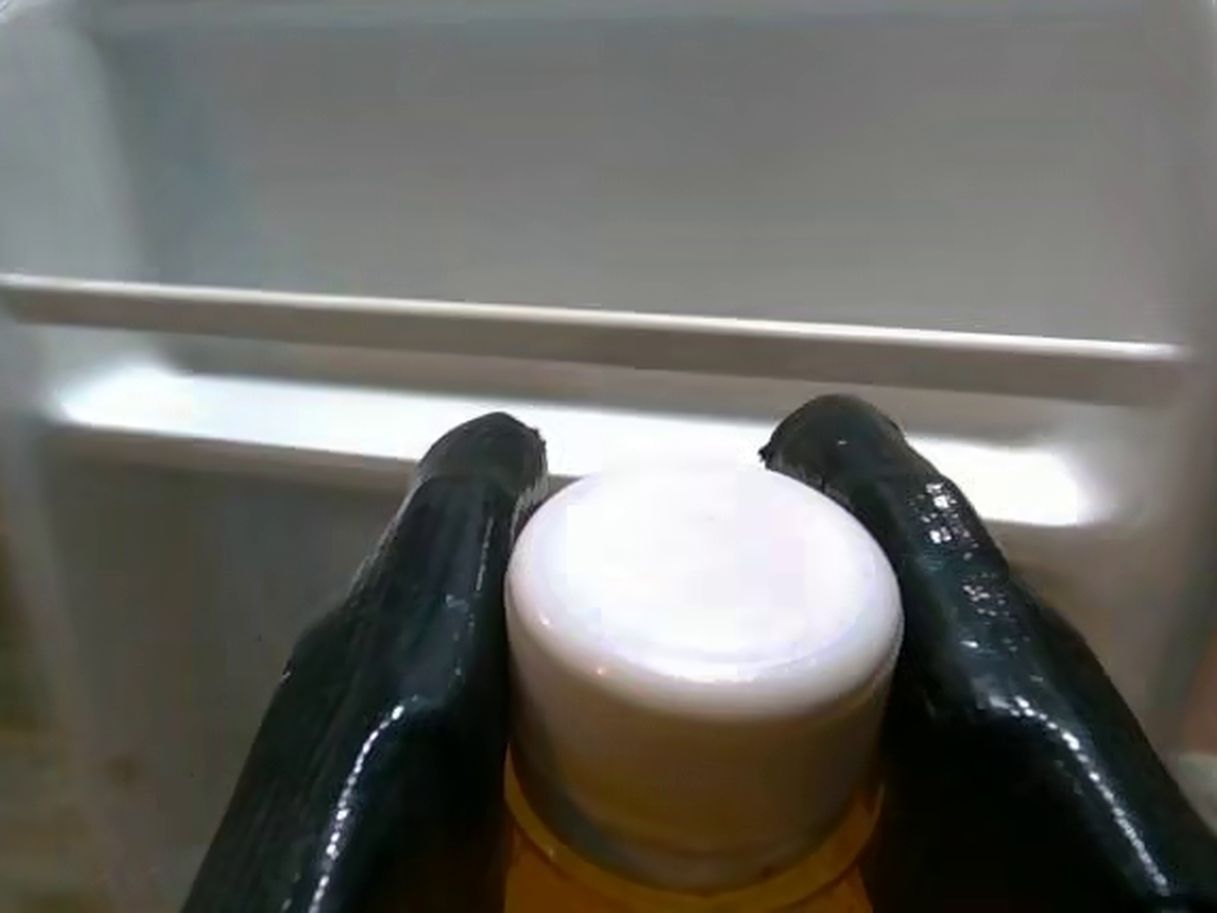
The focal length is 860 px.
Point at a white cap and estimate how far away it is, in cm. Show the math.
Pixel: (708, 621)
Edges: (515, 677), (888, 677)
Span in pixels = 888 − 515 = 373 px
True span ≈ 2.6 cm
Distance from the camera = focal length × true span ÷ span in pixels = 860 × 2.6 ÷ 373 = 6.0 cm
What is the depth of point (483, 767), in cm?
6.0
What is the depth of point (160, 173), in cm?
30.2
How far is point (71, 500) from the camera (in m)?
0.292
